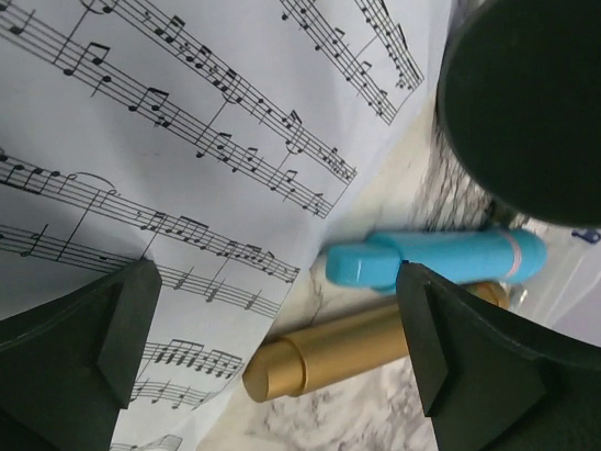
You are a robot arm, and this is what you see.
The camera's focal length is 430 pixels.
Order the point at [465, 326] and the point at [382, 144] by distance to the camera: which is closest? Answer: point at [465, 326]
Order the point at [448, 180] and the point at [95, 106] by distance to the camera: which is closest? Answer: point at [95, 106]
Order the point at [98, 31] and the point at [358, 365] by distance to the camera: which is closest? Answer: point at [98, 31]
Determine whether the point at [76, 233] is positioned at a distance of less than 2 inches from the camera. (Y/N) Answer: N
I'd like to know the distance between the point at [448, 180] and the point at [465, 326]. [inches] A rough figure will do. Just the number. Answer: 7
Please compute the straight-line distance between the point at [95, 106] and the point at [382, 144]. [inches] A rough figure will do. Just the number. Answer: 5
